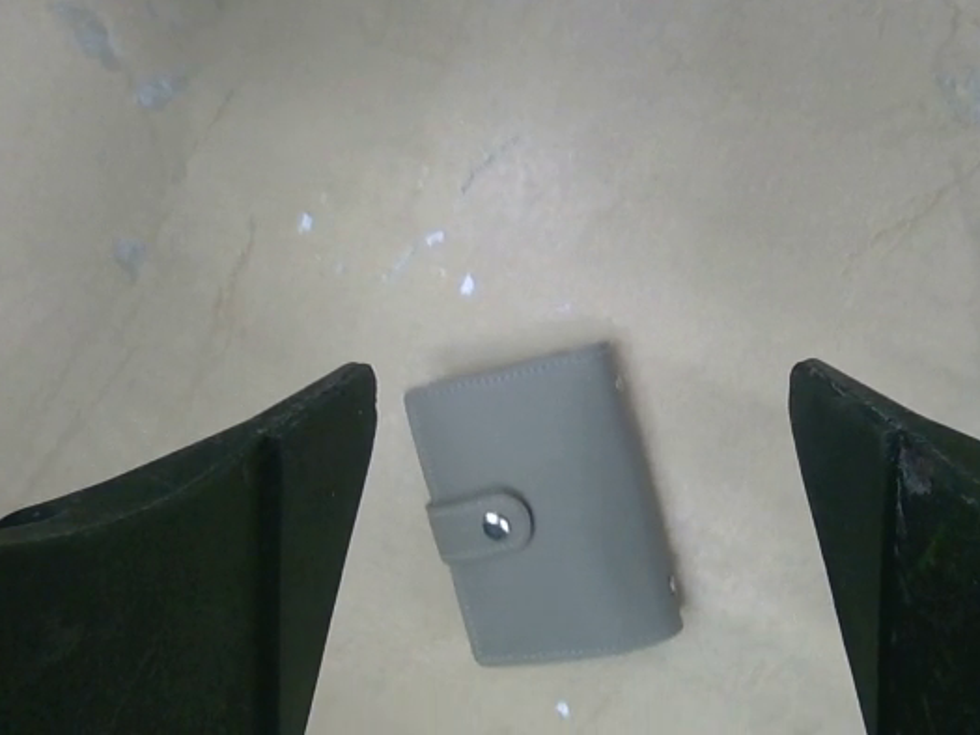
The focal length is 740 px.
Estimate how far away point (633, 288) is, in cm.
26.1
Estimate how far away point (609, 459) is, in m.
0.251
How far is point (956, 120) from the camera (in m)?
0.235
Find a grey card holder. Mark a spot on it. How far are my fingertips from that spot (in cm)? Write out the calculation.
Where the fingertips would meet: at (579, 375), depth ≈ 15.0 cm
Grey card holder: at (542, 512), depth ≈ 25.3 cm
Forward = object depth - fingertip depth = 25.3 - 15.0 = 10.3 cm
Right of the fingertips ≈ -1.4 cm
Down from the fingertips ≈ 5.8 cm
Distance = √(forward² + right² + down²) = √(10.3² + (-1.4)² + 5.8²) = 11.9 cm
